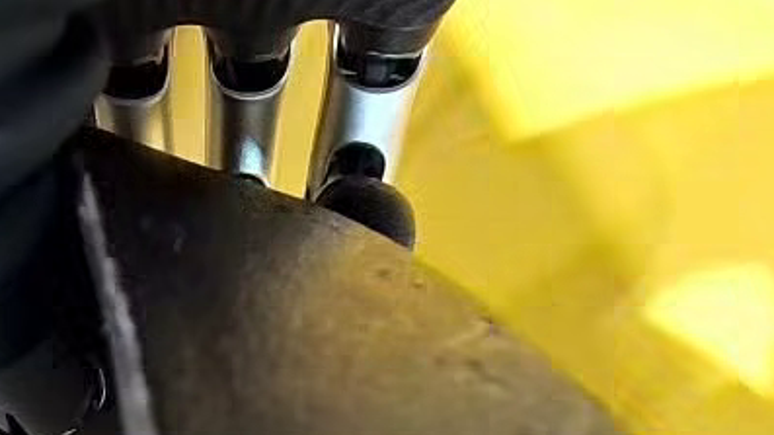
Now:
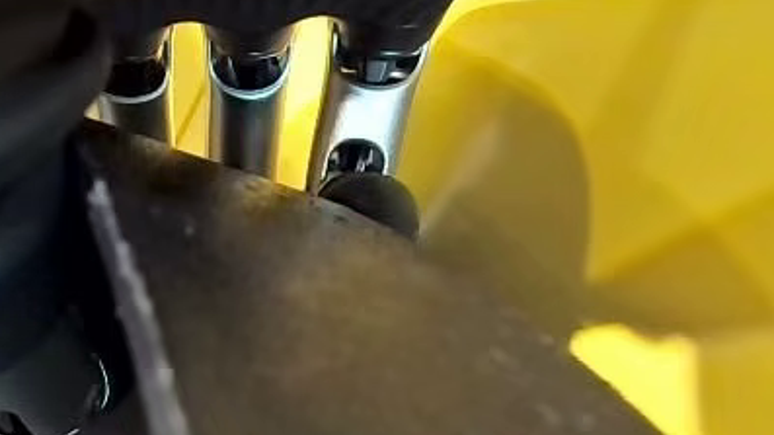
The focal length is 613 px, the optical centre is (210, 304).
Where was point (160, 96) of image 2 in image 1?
on the gripper
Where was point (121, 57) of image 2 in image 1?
on the gripper
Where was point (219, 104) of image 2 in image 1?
on the gripper
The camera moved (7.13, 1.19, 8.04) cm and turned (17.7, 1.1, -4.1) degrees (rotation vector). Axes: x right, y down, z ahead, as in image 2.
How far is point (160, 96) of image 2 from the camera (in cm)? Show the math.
In image 1: it moves with the camera, so can't triangulate
Depth by eye ≈ 12.1 cm
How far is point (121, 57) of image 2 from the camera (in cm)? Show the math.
In image 1: it moves with the camera, so can't triangulate
Depth by eye ≈ 10.9 cm
